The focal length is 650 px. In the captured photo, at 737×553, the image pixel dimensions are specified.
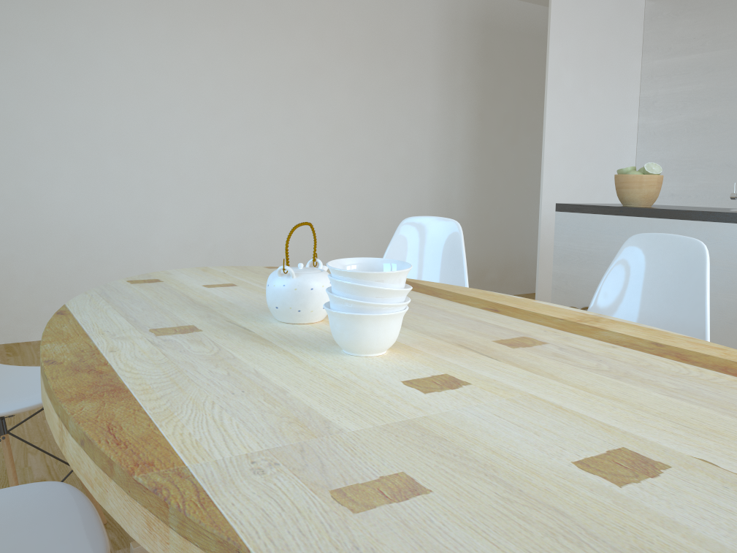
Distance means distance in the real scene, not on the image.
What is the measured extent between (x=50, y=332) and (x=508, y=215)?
5147mm

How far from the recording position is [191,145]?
4.35 m

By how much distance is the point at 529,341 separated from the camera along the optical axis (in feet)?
4.16

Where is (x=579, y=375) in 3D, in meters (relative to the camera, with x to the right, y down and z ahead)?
(0.34, 0.16, 1.05)

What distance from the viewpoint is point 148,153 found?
4.21 m

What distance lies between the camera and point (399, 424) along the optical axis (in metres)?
0.82

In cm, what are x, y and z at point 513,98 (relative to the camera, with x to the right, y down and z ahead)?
(133, -162, 582)

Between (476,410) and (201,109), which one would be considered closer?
(476,410)

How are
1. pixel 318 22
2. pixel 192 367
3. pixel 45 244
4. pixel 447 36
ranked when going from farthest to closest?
1. pixel 447 36
2. pixel 318 22
3. pixel 45 244
4. pixel 192 367

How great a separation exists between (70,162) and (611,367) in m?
3.75

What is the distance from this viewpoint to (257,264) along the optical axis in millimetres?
4727

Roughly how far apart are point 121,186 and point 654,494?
4.05 m

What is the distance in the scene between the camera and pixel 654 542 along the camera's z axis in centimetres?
57

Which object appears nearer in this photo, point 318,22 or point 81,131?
point 81,131

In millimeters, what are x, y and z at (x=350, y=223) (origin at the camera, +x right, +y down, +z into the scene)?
(-144, -422, 5093)

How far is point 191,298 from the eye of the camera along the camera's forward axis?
163 cm

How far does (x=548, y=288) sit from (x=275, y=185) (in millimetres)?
2075

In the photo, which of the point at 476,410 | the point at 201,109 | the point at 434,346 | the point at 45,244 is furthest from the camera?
the point at 201,109

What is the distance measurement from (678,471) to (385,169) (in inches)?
182

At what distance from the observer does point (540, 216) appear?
4296 millimetres

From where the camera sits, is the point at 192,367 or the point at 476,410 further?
the point at 192,367

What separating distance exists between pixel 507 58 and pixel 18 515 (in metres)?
5.50

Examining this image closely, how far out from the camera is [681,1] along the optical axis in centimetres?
434
